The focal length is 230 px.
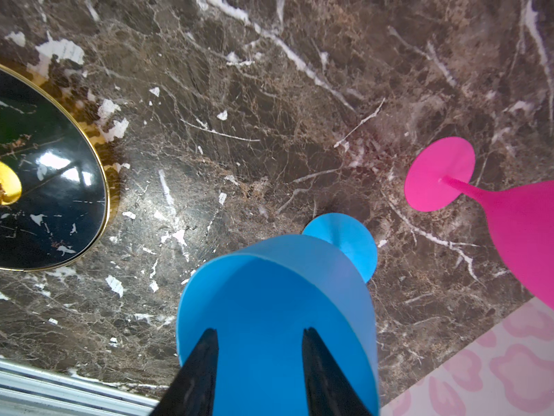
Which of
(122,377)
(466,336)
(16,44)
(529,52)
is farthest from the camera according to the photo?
(466,336)

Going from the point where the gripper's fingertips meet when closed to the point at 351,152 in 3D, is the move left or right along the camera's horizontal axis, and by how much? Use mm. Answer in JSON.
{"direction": "right", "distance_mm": 77}

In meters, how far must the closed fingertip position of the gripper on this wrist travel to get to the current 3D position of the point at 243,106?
0.160

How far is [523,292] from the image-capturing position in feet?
1.231

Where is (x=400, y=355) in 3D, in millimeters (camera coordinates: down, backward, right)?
(219, -386, 195)

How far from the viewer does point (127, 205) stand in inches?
7.87

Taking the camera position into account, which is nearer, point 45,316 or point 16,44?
point 16,44

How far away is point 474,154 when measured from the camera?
25.2 centimetres

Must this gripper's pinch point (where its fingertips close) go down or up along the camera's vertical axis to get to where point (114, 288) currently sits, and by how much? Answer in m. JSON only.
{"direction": "down", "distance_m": 0.029}

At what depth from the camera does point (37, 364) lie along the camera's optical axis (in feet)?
0.827

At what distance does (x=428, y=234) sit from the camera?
287 millimetres

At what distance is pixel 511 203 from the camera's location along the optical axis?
176mm

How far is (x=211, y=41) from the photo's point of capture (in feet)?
0.543

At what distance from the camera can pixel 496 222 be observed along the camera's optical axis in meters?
0.183

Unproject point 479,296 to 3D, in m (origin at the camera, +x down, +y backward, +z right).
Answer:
(0.119, -0.359, 0.290)

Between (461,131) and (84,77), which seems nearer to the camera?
(84,77)

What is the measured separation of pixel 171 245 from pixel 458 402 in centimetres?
56.9

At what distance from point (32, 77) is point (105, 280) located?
173mm

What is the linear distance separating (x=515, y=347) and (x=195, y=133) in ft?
1.976

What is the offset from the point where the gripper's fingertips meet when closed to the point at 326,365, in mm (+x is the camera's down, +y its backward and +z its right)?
(-6, 21, 23)

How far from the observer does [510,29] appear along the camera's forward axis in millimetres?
209

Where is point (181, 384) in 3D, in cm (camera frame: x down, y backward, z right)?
(4.5, -6.1, -2.6)

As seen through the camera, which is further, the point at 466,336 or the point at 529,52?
the point at 466,336

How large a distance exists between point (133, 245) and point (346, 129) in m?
0.226

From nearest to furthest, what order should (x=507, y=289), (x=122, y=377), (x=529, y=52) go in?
1. (x=529, y=52)
2. (x=122, y=377)
3. (x=507, y=289)

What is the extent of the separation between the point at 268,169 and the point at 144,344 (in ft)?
0.821

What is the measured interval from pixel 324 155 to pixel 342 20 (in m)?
0.095
